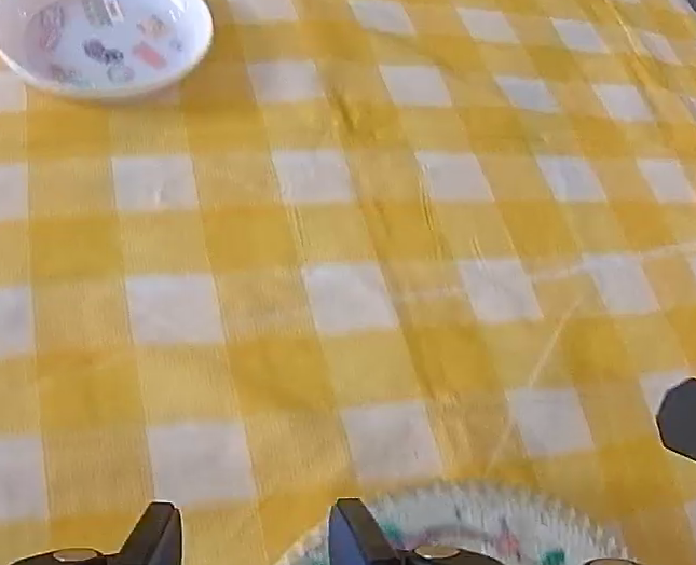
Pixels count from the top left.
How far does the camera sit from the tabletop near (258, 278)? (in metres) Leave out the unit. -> 0.288
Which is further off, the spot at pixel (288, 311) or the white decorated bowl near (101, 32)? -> white decorated bowl near (101, 32)
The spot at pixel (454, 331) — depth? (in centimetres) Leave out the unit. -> 29.9
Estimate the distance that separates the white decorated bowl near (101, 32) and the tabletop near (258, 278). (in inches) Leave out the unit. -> 5.6
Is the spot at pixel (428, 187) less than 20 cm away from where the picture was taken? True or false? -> False
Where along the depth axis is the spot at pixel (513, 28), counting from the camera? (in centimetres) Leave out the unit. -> 43.2
